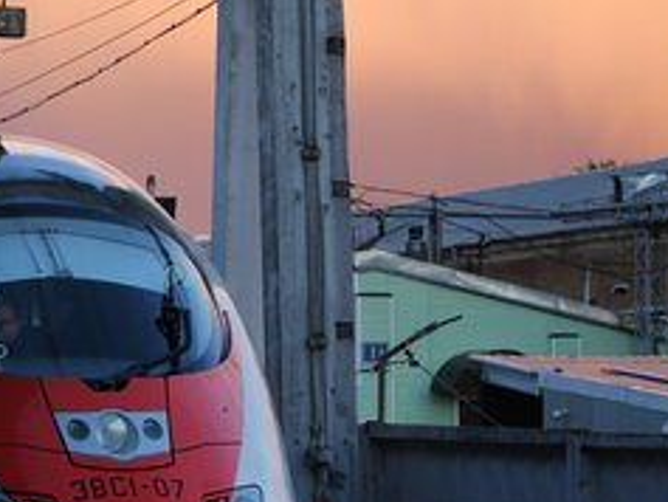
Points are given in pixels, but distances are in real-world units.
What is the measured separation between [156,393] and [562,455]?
7.81 feet

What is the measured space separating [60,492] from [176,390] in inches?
36.4

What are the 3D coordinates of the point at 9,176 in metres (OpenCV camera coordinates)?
(-1.47, -0.34, 11.33)

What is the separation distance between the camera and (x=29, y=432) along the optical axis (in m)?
9.81

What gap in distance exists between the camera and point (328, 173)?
1452 cm

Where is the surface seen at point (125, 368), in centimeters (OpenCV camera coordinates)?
(-86, 49, 1038)

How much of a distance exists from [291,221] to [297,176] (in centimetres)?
26

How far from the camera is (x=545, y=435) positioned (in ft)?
39.1

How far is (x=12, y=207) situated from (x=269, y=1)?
380 cm

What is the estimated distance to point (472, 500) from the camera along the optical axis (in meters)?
12.9

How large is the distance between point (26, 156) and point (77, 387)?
191 cm

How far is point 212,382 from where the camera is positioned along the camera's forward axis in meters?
10.6

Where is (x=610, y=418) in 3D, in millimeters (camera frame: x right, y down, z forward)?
(2682, 1634, 24688)

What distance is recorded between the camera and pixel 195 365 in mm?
10632

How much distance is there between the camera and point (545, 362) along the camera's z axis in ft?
103

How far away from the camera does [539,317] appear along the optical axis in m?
51.8

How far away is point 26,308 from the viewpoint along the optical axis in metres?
10.5
